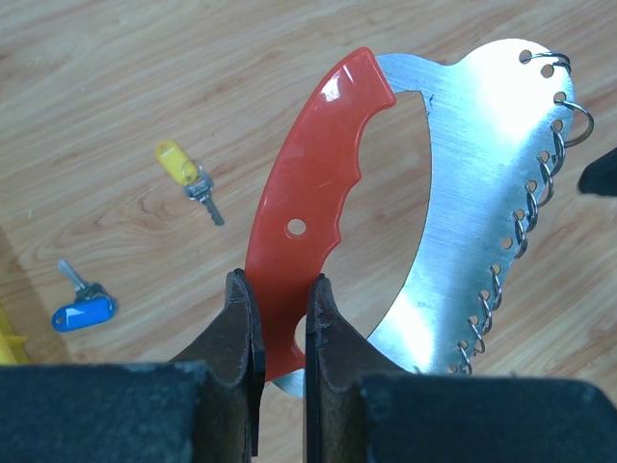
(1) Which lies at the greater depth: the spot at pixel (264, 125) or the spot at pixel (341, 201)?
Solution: My answer is the spot at pixel (264, 125).
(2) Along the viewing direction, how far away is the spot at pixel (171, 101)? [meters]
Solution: Around 0.386 m.
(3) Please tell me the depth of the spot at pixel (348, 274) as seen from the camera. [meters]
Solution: Around 0.364 m.
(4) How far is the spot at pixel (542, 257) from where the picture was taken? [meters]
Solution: Its depth is about 0.391 m.
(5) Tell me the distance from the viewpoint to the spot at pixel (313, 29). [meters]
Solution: The camera is 0.425 m from the spot at pixel (313, 29).
